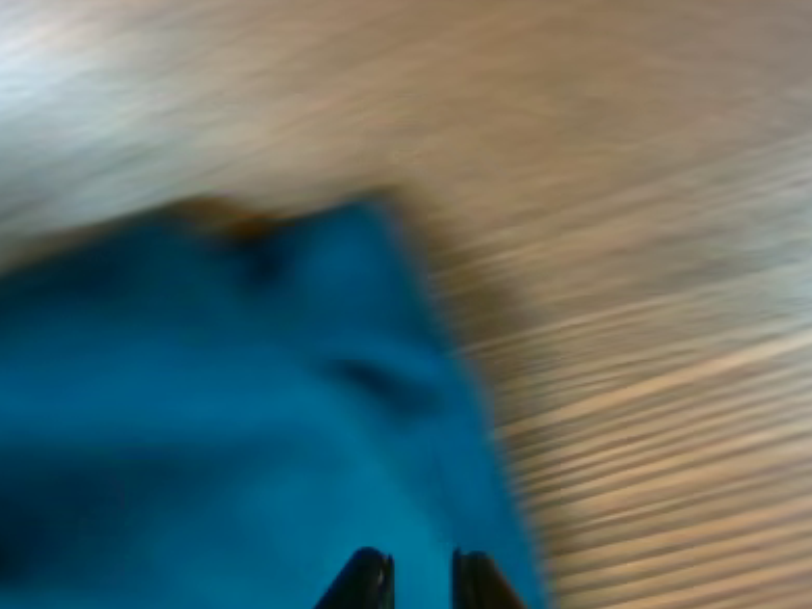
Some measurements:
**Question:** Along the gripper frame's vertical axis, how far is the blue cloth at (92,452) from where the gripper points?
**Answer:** Move the gripper 4 cm down.

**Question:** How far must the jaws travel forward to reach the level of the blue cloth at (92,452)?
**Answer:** Still 8 cm.

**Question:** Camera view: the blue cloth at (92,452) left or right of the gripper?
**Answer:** Left!

